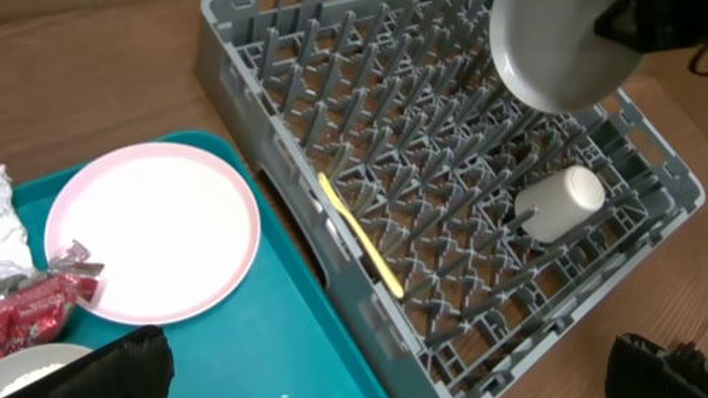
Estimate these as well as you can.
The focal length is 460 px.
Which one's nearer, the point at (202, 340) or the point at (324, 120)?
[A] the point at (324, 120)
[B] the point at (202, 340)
B
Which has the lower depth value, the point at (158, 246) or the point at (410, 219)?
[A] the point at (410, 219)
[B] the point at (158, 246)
B
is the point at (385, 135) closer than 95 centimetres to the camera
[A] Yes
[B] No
A
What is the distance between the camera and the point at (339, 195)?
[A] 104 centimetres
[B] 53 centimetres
B
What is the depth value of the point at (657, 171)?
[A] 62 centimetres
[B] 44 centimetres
A
